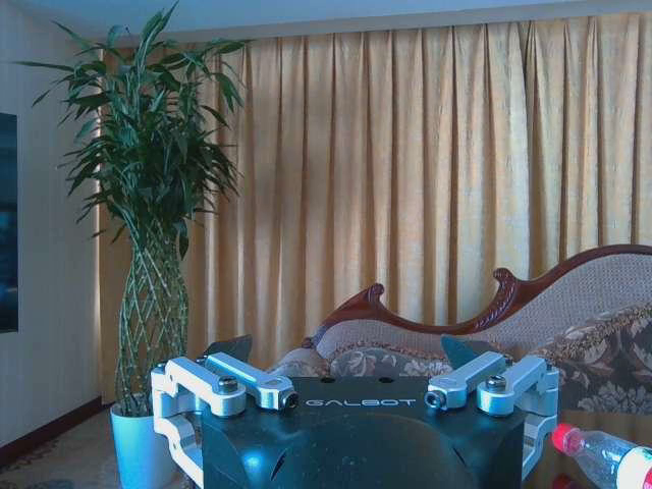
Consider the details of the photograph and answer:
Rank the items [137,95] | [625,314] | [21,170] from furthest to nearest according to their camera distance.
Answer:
1. [21,170]
2. [137,95]
3. [625,314]

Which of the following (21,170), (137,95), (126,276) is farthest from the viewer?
(126,276)

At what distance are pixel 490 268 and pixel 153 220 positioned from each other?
1795 millimetres

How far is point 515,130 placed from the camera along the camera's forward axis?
87.82 inches

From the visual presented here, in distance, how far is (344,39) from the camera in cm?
238.7

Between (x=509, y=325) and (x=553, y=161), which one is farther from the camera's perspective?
(x=553, y=161)

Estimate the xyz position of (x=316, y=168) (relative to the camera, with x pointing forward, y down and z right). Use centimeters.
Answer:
(242.4, -49.4, -6.7)

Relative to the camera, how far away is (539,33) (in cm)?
225.7

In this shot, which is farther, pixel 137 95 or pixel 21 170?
pixel 21 170

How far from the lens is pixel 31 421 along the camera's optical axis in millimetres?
2109

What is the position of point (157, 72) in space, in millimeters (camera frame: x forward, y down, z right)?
(1847, -824, -789)

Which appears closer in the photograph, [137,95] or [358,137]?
[137,95]

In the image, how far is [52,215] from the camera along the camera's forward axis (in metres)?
2.231

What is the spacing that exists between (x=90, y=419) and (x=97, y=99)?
1897 mm

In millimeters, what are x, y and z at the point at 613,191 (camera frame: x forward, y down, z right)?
(2220, -332, 1600)

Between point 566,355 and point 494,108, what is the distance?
1.441 meters

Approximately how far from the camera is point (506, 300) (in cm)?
177.6

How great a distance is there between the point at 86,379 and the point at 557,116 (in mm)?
3223

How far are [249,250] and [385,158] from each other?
3.256 ft

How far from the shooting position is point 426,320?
231.7cm

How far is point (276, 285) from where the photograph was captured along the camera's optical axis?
2.485 meters

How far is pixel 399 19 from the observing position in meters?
2.219

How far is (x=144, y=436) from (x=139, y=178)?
1.111 m
